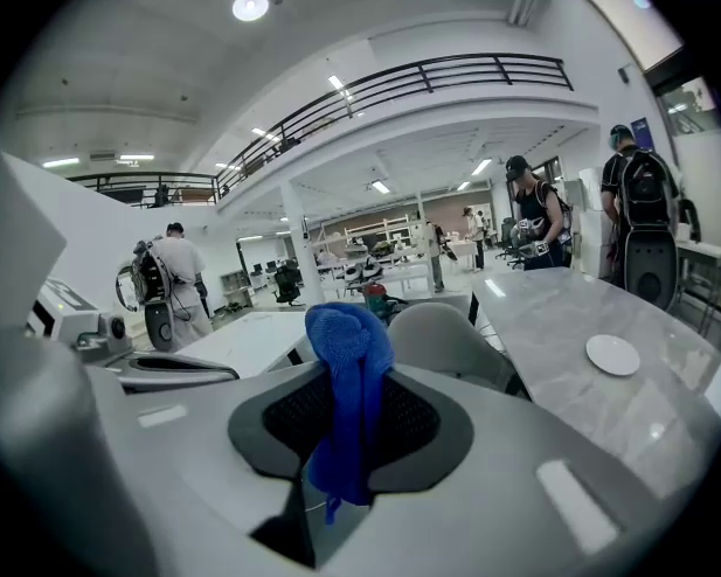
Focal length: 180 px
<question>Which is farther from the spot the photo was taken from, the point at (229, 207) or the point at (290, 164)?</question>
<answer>the point at (229, 207)</answer>
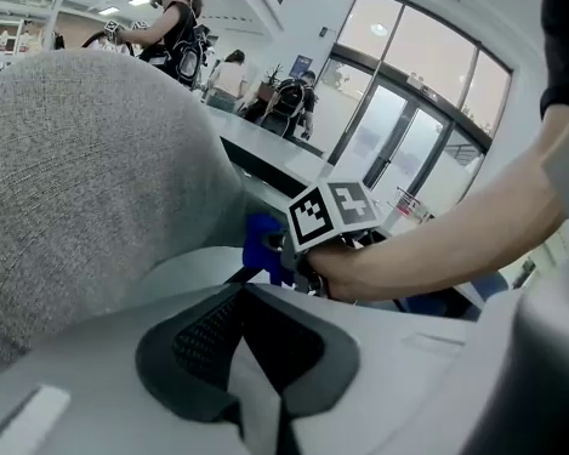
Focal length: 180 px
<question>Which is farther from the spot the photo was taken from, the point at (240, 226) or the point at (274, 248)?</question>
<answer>the point at (240, 226)</answer>
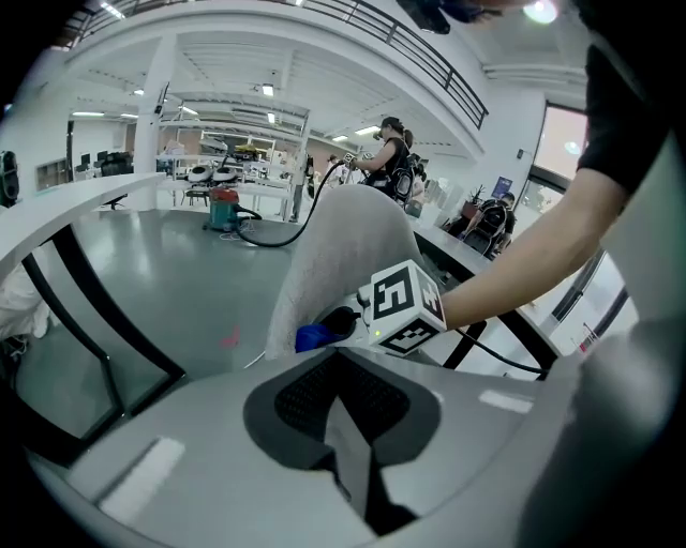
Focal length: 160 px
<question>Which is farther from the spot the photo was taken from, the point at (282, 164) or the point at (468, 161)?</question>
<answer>the point at (468, 161)</answer>
